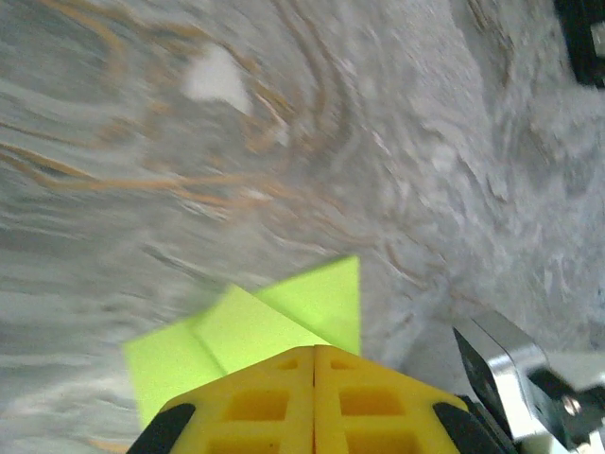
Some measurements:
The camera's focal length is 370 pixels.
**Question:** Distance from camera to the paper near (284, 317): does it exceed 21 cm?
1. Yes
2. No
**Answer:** 2

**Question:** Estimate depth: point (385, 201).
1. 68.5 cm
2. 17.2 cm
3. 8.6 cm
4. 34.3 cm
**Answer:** 2

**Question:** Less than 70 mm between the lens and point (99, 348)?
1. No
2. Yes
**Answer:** 1

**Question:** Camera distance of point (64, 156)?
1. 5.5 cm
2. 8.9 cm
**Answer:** 2

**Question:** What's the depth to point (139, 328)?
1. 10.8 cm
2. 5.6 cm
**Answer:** 1

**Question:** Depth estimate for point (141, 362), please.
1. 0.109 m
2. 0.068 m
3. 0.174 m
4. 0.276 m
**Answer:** 1

